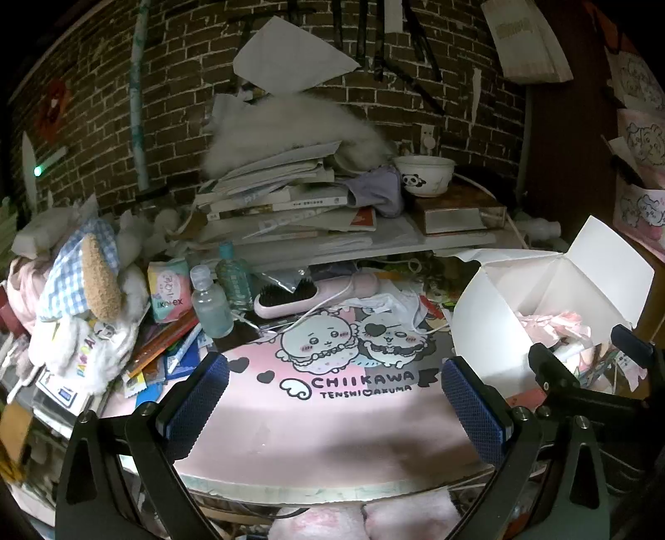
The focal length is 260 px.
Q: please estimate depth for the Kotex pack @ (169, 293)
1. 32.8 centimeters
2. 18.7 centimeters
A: 1. 32.8 centimeters
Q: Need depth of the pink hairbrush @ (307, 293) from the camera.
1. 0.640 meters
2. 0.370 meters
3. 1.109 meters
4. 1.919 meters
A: 2. 0.370 meters
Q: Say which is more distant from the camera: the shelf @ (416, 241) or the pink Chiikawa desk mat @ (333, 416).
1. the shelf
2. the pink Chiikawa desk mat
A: 1. the shelf
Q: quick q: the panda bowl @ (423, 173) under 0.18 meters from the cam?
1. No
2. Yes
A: 1. No
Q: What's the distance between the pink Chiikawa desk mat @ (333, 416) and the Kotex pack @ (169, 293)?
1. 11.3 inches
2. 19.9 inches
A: 1. 11.3 inches
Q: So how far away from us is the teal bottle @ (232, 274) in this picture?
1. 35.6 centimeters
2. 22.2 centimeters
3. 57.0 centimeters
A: 1. 35.6 centimeters
